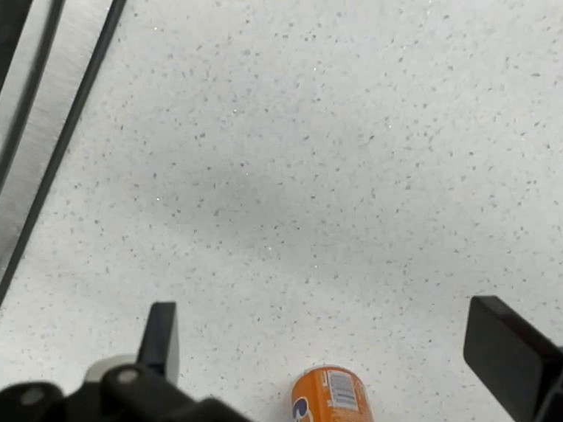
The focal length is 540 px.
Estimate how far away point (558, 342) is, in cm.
40.2
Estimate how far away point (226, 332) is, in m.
0.418
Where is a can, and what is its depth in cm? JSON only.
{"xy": [335, 402], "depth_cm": 38.8}
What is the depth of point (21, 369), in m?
0.441
